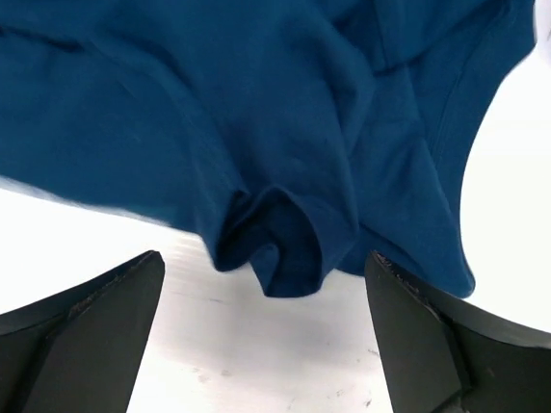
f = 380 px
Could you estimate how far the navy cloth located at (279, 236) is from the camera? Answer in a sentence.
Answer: It's about 22cm away.
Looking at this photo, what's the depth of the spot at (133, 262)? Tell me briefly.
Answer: 13cm, roughly.
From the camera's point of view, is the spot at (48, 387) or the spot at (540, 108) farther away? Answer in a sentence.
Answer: The spot at (540, 108) is further.
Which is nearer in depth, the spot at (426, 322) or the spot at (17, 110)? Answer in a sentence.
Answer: The spot at (426, 322) is the nearer one.
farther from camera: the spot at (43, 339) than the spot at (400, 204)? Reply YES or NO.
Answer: NO
